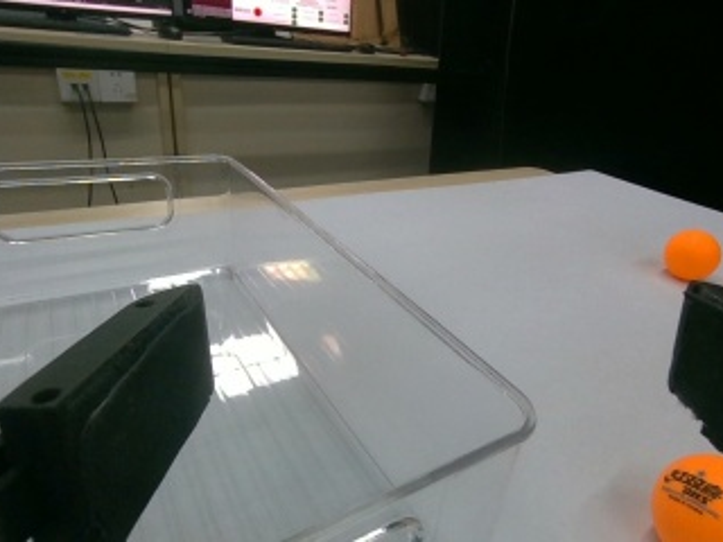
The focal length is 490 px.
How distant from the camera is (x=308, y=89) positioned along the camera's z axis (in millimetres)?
1547

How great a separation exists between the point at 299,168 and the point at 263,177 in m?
0.13

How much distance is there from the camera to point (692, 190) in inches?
34.12

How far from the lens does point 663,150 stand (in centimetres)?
91.4

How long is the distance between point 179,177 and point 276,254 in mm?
91

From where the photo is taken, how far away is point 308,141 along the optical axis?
1.62 metres

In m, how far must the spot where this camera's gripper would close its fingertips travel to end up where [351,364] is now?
0.09

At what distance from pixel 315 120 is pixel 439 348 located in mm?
1557

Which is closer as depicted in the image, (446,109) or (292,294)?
(292,294)

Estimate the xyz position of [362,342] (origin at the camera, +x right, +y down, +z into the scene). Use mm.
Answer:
(1, 27, 185)

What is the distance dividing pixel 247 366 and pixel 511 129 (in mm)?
1249

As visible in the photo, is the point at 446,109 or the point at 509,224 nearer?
the point at 509,224

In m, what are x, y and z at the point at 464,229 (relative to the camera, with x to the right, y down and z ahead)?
(0.093, -0.038, 0.437)

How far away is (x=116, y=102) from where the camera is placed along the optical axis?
1.30 m

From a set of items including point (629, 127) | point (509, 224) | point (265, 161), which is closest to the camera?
point (509, 224)

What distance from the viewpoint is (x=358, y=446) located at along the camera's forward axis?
0.661 feet

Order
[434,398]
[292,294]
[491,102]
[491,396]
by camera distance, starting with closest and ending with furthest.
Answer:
[491,396], [434,398], [292,294], [491,102]

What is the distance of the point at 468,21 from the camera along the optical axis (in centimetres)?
131.2

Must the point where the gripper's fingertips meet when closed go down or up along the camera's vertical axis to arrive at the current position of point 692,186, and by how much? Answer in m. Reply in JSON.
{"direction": "up", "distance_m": 0.164}

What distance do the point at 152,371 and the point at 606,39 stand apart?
120.1cm

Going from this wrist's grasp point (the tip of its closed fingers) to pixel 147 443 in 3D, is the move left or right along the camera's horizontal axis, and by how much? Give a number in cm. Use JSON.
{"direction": "left", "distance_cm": 4.6}

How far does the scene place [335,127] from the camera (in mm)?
1645

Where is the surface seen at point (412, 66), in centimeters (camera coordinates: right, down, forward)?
(17.5, -69.9, 165.8)

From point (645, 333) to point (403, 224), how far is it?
0.21 meters

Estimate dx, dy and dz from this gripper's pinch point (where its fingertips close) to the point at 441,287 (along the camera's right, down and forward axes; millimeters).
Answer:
(38, 5, 221)

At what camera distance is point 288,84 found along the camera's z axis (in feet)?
4.96

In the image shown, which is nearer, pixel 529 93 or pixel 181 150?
pixel 529 93
